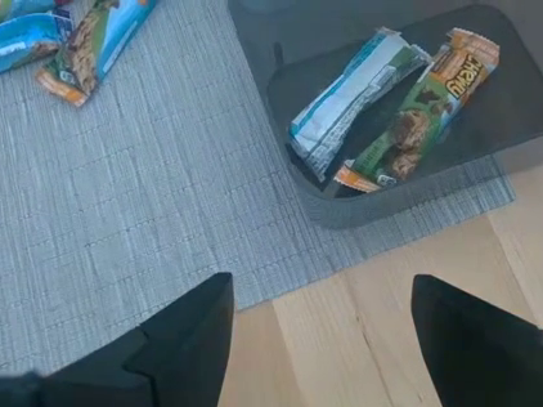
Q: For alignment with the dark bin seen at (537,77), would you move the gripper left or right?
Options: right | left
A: right
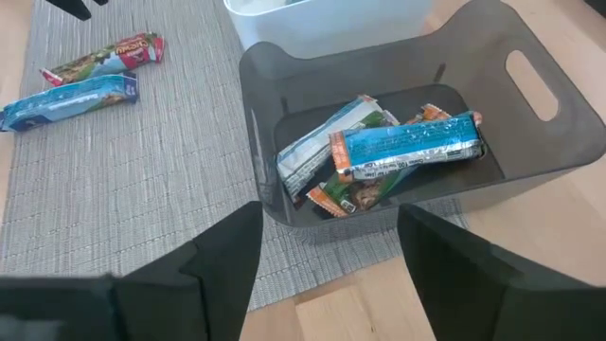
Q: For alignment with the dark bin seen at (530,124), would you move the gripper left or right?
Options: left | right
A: right
